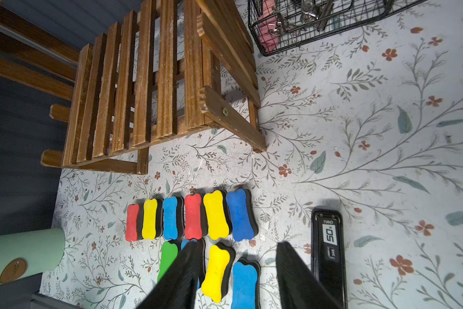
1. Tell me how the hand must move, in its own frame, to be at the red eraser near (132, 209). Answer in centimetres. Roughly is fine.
23 to the left / 19 down / 22 forward
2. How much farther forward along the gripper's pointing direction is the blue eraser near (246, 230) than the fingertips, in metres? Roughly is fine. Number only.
0.12
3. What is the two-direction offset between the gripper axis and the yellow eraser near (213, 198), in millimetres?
46 to the left / 114 down
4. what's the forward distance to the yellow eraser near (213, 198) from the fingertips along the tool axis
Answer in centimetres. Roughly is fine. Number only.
17
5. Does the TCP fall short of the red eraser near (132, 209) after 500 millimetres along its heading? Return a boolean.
false
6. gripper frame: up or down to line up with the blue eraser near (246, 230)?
down
